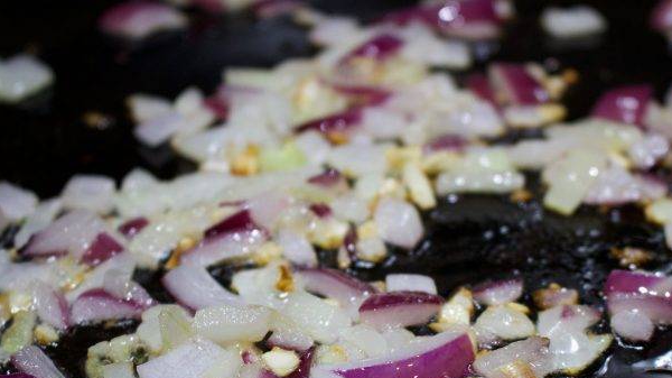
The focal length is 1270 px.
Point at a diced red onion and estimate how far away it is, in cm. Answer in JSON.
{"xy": [397, 372], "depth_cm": 17.3}
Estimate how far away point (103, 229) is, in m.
0.205
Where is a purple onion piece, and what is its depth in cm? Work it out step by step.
Pixel: (400, 309)
Endpoints: (360, 313), (445, 302)
Span in the image = √((445 - 360)² + (313 - 302)²) = 86 px
Real span ≈ 1.3 cm
Distance from the camera = focal length · real span / span in the image = 1270 · 1.3 / 86 = 19.2 cm
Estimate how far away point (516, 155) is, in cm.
22.4
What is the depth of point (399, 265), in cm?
20.1
